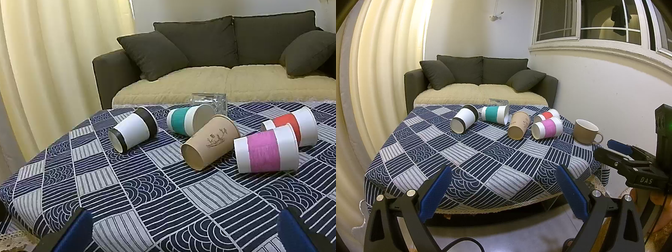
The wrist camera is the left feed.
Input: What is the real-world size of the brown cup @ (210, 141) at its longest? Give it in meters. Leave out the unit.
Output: 0.105
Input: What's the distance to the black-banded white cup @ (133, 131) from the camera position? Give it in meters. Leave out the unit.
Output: 0.467
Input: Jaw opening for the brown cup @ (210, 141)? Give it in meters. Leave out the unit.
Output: 0.058
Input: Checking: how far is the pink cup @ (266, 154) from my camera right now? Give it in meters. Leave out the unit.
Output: 0.315
